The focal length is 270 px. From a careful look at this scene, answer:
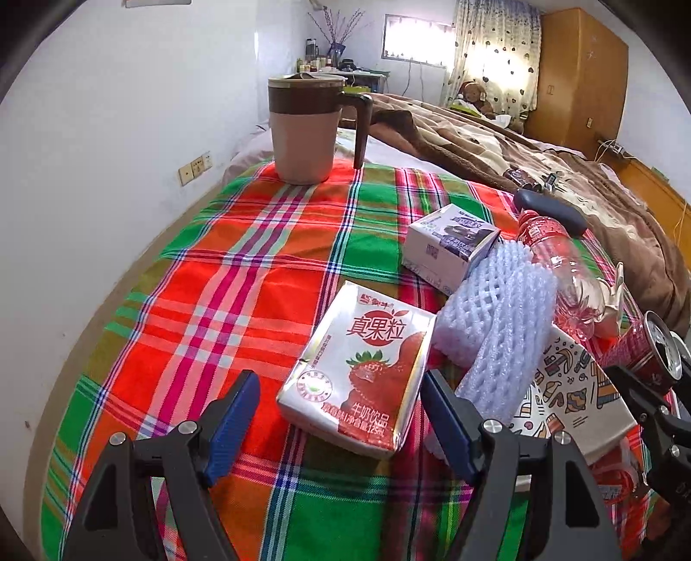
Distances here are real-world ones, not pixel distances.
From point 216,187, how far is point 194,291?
130.9cm

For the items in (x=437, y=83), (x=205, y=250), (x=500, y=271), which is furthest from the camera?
(x=437, y=83)

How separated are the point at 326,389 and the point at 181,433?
0.056 metres

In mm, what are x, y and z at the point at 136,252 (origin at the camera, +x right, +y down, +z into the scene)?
(-816, -199, 805)

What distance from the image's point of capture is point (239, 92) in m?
1.066

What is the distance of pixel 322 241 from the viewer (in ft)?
0.690

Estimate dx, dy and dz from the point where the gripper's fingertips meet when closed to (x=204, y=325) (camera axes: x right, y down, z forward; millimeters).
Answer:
(-87, -20, 22)

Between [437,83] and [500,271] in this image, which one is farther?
[437,83]

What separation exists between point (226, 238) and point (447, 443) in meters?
0.219

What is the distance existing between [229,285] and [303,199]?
0.445 ft

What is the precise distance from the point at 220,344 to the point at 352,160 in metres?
0.322

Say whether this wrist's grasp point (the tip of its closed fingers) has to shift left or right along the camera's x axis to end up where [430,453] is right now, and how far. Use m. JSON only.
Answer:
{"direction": "right", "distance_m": 0.044}

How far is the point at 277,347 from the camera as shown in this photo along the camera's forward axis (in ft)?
0.479

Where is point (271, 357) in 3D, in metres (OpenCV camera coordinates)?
(-0.039, 0.030, 0.141)

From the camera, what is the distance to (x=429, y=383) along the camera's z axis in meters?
0.101

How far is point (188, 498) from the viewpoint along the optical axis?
0.141 ft

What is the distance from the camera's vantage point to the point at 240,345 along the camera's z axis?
14.6 centimetres

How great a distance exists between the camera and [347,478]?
10.2 centimetres

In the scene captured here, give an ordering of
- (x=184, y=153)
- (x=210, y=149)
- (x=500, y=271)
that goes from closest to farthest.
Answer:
(x=500, y=271) → (x=184, y=153) → (x=210, y=149)

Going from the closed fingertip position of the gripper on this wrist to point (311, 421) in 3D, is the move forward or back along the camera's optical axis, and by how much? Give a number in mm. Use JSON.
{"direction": "back", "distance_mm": 39}

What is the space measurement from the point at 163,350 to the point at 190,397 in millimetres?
41

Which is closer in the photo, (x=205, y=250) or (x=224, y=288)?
(x=224, y=288)

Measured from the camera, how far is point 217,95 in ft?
3.031

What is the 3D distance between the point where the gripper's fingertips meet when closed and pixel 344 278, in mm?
73

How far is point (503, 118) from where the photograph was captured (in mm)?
1585

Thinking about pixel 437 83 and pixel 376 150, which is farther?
pixel 437 83

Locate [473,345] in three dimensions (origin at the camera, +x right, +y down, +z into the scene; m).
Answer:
(0.066, 0.022, 0.121)
